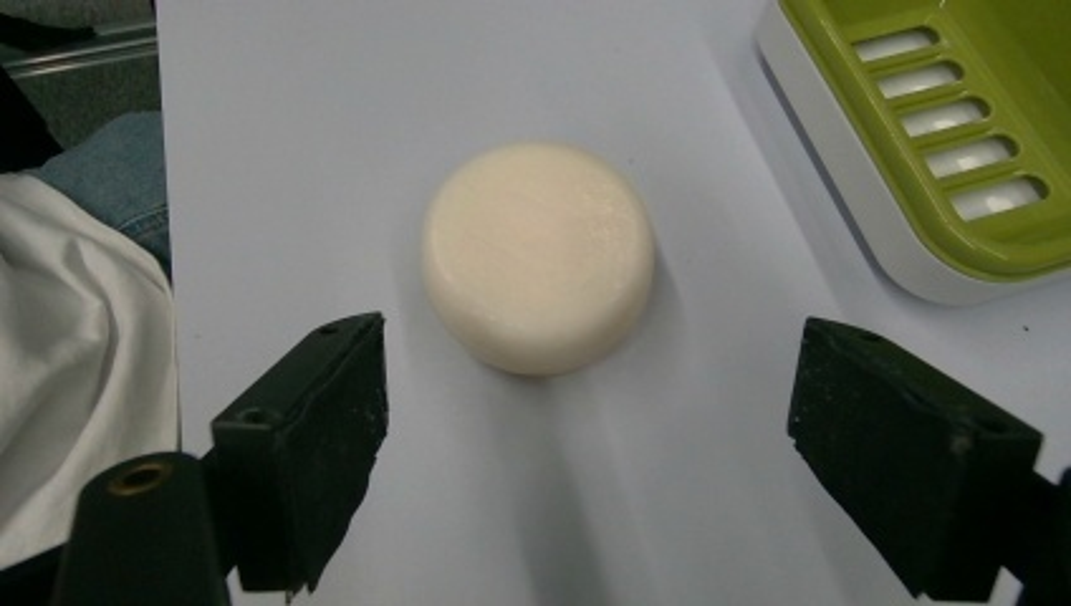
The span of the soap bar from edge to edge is 6.2 cm.
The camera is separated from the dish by 19.0 cm.
